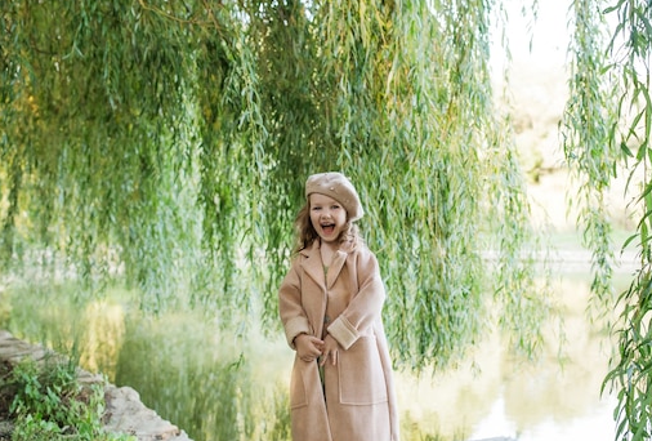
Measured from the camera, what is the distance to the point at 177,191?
4.98 metres

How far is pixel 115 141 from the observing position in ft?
14.3

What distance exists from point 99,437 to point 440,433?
3236 mm

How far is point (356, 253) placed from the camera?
2715 millimetres

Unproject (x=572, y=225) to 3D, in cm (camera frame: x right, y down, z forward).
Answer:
(522, 10, 1761)

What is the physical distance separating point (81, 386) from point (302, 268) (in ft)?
7.30

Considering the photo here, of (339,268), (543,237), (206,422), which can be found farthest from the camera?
(206,422)

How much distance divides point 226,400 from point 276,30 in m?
4.07

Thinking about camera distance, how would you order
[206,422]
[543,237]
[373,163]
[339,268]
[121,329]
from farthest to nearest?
[121,329]
[206,422]
[543,237]
[373,163]
[339,268]

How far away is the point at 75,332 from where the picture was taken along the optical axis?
8.81 meters

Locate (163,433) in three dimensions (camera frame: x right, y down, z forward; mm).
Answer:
(-787, 1029, 4064)

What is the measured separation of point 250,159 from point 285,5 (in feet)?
2.27

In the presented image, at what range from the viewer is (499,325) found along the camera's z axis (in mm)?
4243

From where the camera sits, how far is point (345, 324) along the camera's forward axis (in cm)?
260

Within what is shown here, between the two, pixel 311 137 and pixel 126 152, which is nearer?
pixel 311 137

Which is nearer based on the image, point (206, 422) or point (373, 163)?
point (373, 163)

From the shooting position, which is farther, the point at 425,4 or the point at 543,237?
the point at 543,237

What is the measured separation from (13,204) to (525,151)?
42.9 ft

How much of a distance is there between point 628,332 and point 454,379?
6.13 metres

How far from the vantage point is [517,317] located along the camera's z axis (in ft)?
13.4

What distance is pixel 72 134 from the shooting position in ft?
14.8

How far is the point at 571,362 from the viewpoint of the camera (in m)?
8.56

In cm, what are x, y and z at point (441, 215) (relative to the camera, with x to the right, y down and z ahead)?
(49, -2, 357)
